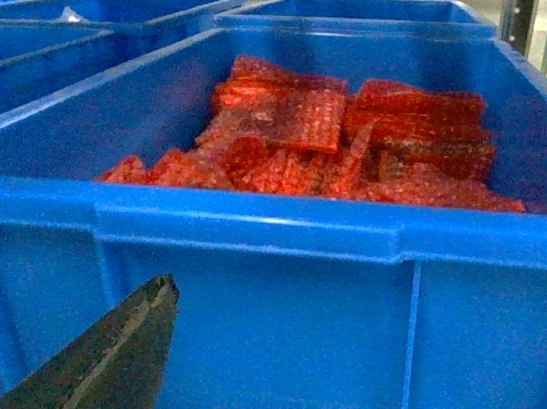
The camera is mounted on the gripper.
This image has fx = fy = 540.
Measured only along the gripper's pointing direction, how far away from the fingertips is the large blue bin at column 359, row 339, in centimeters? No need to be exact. 9 cm
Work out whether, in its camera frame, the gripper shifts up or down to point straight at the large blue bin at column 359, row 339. down
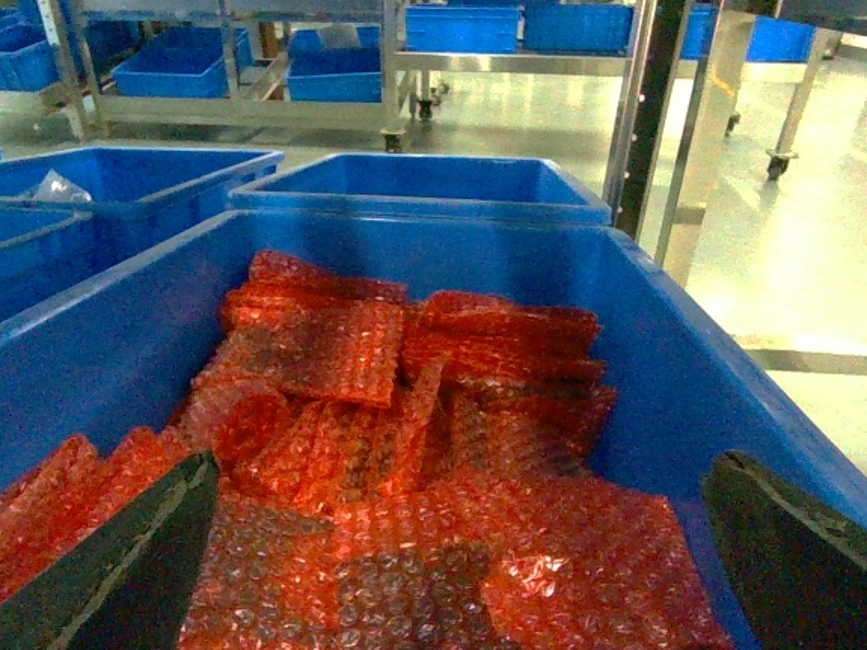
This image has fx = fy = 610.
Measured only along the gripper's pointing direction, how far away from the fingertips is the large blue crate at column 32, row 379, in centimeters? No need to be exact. 16 cm
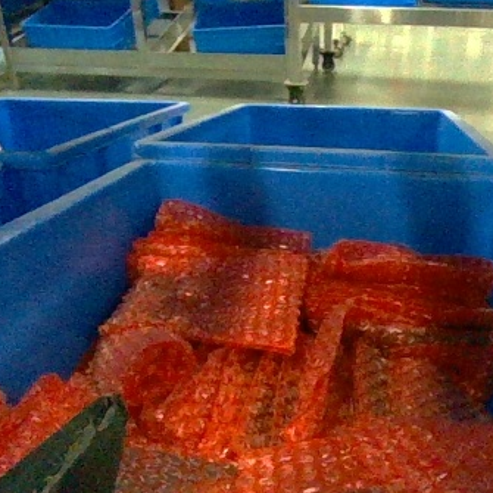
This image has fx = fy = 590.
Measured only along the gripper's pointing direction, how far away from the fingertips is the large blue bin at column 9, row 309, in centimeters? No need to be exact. 21 cm
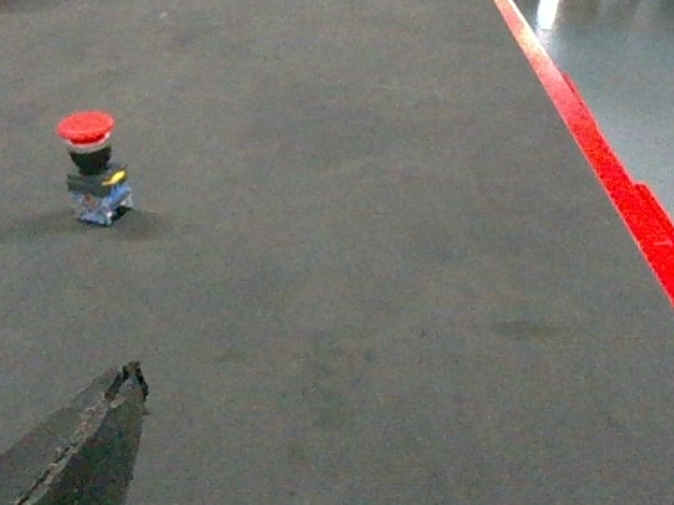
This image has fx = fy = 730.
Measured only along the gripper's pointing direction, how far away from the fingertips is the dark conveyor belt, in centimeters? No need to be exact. 20 cm
